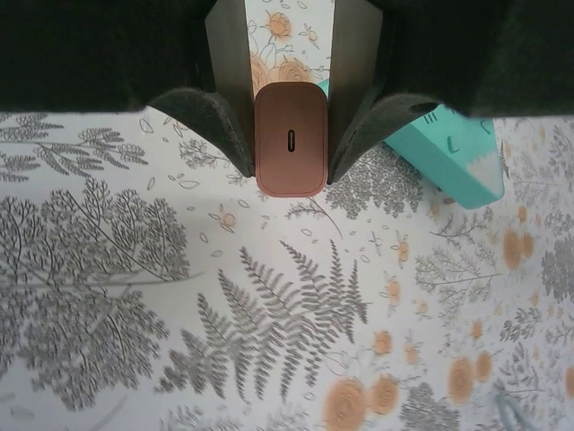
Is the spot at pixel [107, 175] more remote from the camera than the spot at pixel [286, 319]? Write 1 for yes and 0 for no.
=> 0
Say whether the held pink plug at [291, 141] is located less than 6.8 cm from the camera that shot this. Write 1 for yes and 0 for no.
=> 0
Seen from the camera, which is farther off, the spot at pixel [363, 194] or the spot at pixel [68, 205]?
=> The spot at pixel [363, 194]
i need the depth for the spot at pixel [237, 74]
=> 9.7 cm
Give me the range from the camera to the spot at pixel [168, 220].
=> 19.5 cm
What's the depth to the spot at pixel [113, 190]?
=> 18.1 cm
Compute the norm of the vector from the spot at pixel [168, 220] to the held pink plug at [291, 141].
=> 9.5 cm
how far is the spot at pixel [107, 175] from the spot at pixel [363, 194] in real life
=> 18.5 cm
